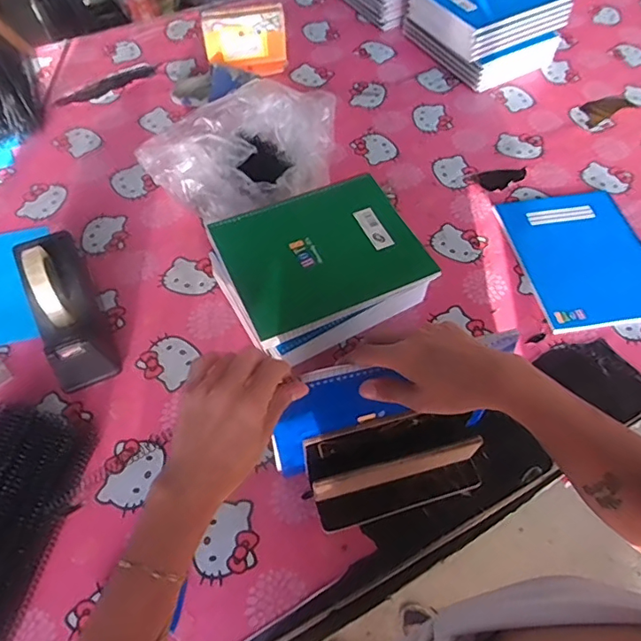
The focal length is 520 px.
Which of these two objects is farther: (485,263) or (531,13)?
(531,13)

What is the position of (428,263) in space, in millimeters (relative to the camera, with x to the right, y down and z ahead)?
(143, -75, 684)

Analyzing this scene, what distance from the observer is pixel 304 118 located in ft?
2.912

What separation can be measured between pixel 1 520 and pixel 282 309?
15.71 inches

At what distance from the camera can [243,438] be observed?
416mm

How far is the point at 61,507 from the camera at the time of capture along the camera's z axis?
613 mm

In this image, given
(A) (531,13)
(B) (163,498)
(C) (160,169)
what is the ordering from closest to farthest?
(B) (163,498)
(C) (160,169)
(A) (531,13)

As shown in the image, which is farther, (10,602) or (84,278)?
(84,278)

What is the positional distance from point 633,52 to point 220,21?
0.959 meters

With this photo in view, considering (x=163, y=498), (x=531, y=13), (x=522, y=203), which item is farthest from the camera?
(x=531, y=13)

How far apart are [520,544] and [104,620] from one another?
1.412 metres

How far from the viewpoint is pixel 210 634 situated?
552 millimetres

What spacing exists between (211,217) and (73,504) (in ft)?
1.518

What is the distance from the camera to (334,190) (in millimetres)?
743

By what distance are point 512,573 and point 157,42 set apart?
165.2cm

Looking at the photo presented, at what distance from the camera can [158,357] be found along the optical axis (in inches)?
28.77

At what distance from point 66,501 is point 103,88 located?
84.0 cm

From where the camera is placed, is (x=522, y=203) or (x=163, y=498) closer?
(x=163, y=498)

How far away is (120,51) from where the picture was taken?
1146 mm

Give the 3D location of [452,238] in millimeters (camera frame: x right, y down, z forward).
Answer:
(220, -136, 862)

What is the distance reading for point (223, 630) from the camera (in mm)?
554

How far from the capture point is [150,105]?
1.045m

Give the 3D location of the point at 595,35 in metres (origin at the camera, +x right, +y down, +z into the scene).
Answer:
(0.656, -0.680, 1.240)
